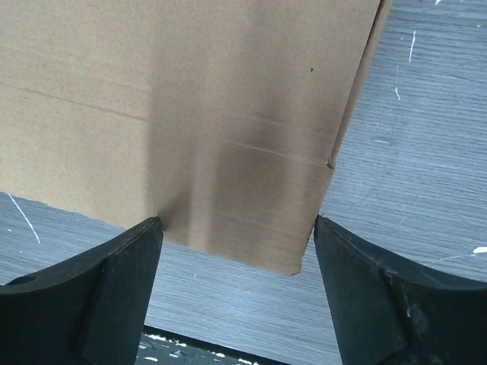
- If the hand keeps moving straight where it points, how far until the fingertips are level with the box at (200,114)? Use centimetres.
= 2.4
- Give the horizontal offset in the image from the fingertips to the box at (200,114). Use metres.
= left 0.015
